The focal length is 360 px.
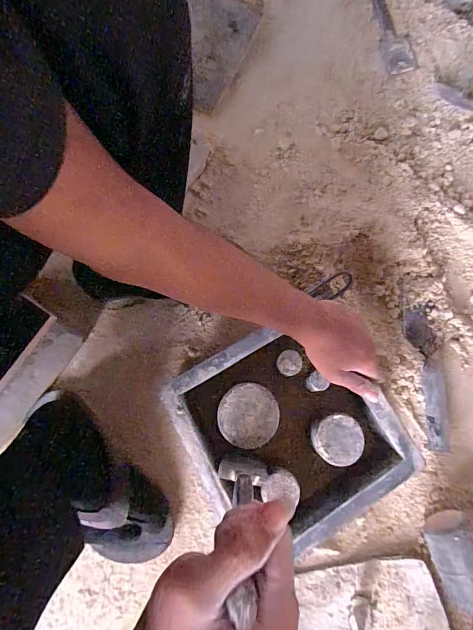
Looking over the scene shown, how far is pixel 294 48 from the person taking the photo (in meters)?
0.692

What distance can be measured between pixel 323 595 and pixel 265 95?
82.6 cm

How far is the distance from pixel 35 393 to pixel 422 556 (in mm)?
588

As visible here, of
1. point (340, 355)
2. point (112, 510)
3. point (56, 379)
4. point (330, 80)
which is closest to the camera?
point (340, 355)

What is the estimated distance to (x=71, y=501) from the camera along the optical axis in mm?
500

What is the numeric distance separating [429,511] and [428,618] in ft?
0.405

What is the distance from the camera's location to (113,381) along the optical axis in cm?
60.1

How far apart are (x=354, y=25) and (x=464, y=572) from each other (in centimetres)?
94.6

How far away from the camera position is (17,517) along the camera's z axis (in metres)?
0.447

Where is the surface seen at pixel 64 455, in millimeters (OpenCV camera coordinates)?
(-220, 176, 523)

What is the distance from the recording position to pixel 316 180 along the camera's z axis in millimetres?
622

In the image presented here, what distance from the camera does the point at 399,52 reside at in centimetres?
64.7

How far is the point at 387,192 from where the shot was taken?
0.597 m

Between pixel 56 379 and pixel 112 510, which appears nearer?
pixel 112 510

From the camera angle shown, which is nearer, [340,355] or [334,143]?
[340,355]

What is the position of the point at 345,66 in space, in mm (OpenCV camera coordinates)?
(230, -526, 681)

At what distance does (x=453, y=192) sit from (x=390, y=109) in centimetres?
20.5

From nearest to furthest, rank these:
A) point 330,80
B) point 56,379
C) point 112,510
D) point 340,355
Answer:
1. point 340,355
2. point 112,510
3. point 56,379
4. point 330,80

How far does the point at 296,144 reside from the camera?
2.105 ft

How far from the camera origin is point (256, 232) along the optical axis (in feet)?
2.036

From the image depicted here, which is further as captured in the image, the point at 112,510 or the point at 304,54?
the point at 304,54

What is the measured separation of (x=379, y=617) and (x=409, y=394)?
28.8 cm

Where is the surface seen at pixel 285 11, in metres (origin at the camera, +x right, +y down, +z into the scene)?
(0.106, -0.651, 0.685)
